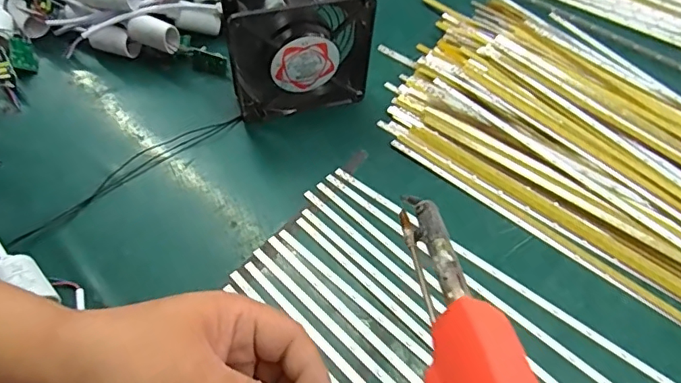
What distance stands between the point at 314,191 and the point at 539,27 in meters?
0.314

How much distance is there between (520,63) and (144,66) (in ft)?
1.233

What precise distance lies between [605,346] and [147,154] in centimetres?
38.8

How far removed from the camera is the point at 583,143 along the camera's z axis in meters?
0.429

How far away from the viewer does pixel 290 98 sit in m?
0.473

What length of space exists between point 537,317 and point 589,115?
19.0 cm

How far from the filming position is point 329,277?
0.380m

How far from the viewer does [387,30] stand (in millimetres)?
554

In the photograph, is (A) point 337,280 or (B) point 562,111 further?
(B) point 562,111

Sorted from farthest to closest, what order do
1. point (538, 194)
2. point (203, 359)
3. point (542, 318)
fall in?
point (538, 194) > point (542, 318) > point (203, 359)

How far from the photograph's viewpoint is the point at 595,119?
438 mm

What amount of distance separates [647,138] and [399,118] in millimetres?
212

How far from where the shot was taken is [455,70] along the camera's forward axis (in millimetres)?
480

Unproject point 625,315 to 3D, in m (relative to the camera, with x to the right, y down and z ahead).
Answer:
(0.211, 0.091, 0.378)

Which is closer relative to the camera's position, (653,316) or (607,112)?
(653,316)

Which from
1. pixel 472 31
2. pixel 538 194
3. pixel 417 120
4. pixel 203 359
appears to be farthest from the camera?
pixel 472 31

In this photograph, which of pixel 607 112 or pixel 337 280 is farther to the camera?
pixel 607 112

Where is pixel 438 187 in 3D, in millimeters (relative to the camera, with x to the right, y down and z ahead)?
(85, -4, 433)

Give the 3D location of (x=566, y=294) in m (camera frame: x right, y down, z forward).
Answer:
(0.171, 0.077, 0.384)

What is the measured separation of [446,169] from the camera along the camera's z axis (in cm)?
44.5

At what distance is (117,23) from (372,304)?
0.359 meters

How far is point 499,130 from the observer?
444mm

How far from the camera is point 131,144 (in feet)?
1.440
